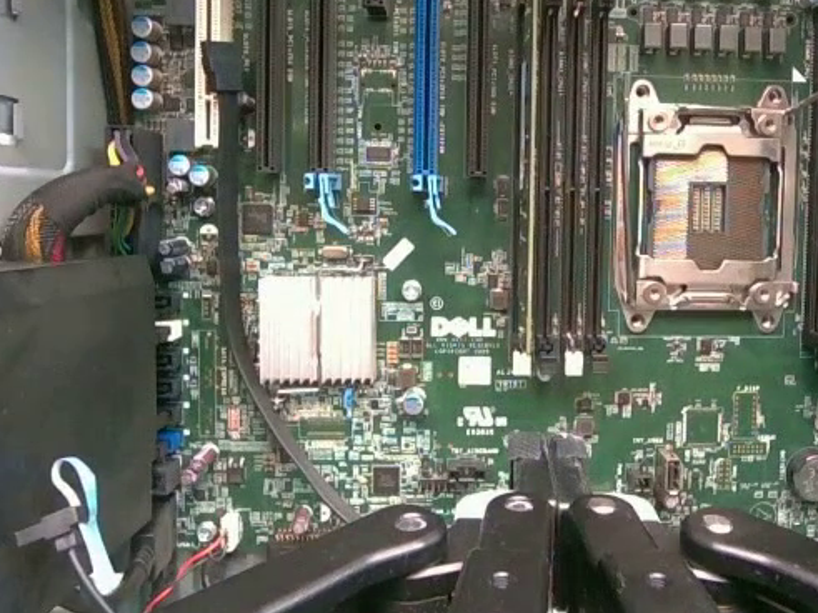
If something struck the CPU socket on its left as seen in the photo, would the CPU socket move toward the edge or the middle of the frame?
The edge
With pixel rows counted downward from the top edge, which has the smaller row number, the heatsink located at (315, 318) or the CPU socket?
The CPU socket
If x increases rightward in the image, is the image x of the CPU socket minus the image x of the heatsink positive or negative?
Positive
